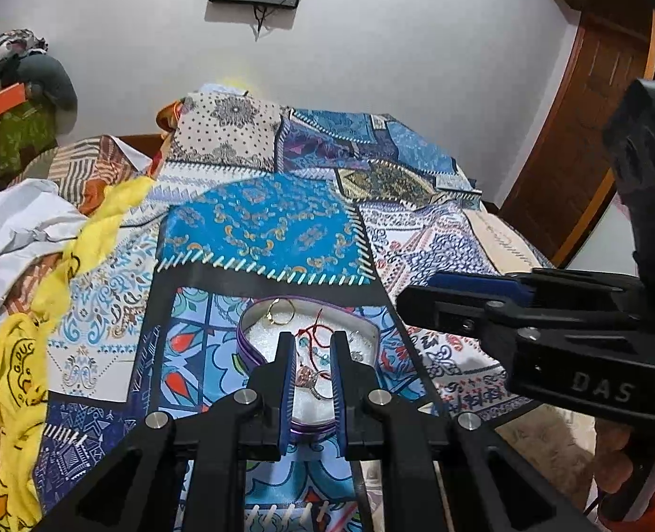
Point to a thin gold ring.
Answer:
(280, 312)

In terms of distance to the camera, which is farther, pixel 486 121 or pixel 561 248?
pixel 486 121

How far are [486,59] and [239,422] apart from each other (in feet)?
6.713

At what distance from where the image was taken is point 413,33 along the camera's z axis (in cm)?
112.9

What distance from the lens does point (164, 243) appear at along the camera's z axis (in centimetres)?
25.0

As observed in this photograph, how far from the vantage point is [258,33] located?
3.343ft

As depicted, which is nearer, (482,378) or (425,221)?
(482,378)

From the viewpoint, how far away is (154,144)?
0.729m

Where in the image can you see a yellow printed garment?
(24, 370)

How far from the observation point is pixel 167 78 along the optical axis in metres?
1.043

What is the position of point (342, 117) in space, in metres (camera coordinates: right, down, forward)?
(0.049, -0.462, 0.822)

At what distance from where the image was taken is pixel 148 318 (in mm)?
205

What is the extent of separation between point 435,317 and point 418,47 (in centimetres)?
167.3

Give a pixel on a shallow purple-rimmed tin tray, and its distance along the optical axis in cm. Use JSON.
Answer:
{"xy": [245, 342], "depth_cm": 17.5}

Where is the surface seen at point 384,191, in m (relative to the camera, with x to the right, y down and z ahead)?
(0.101, -0.131, 0.496)

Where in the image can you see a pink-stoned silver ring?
[310, 380]

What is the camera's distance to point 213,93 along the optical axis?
0.535 metres

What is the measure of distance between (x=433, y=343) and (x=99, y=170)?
37.35 inches

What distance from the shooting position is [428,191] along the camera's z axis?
577 millimetres

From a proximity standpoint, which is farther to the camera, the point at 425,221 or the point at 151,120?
the point at 151,120

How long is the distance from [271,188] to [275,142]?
26.2 centimetres
